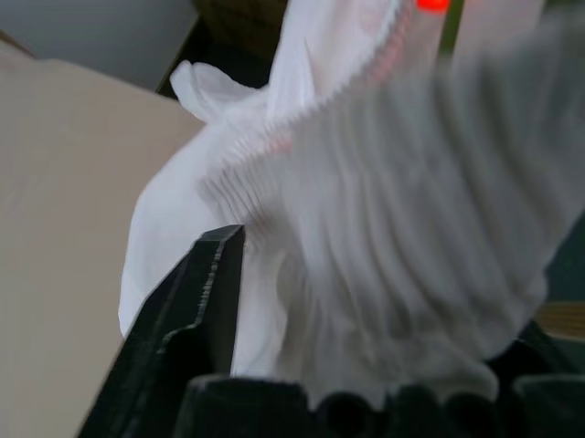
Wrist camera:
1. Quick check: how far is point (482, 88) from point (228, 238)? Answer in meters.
It comes to 0.076 m.
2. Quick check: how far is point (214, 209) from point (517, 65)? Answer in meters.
It comes to 0.095 m.
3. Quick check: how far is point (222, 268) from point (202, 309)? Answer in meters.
It comes to 0.012 m.
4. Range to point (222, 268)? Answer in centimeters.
It's roughly 7.5 cm from the lens.
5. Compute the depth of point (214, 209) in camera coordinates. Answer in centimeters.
About 11.9 cm from the camera.
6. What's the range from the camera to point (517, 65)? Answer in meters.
0.093 m from the camera.
